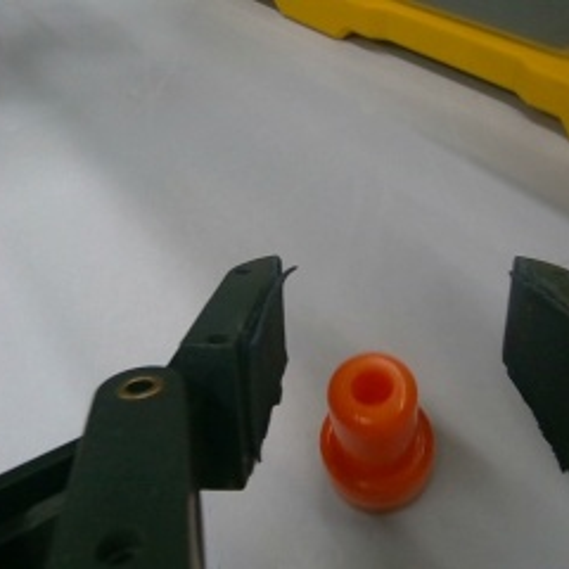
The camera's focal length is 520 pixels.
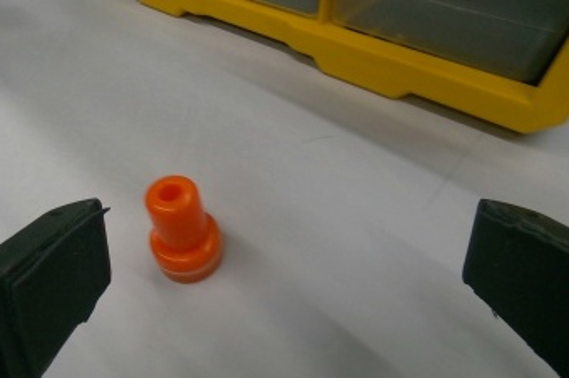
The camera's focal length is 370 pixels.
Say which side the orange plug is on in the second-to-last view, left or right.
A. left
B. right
B.
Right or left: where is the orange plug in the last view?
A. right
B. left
B.
